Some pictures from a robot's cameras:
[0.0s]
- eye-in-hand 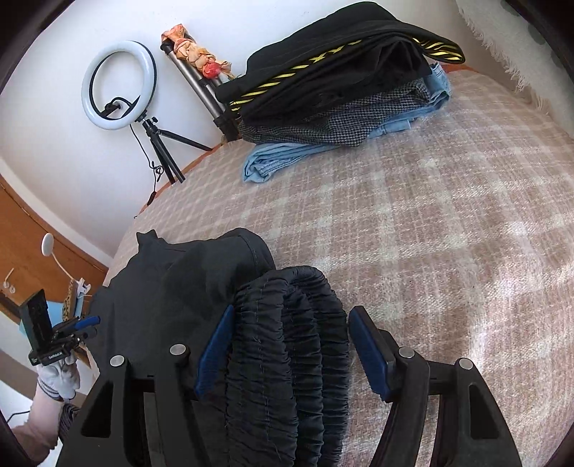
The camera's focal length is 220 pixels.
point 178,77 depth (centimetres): 35
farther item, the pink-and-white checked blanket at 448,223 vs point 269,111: point 269,111
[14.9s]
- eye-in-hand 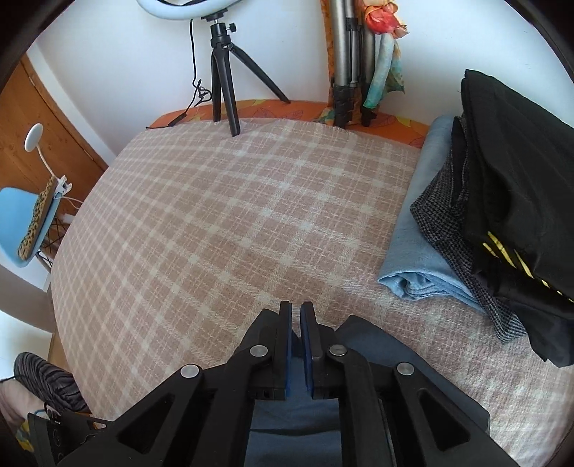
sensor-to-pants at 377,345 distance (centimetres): 14
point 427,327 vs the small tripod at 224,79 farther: small tripod at 224,79
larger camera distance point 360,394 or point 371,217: point 371,217
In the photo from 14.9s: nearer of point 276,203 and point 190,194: point 276,203
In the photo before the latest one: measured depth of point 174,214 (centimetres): 39
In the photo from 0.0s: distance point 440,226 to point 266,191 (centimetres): 18
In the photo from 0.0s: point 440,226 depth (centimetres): 12
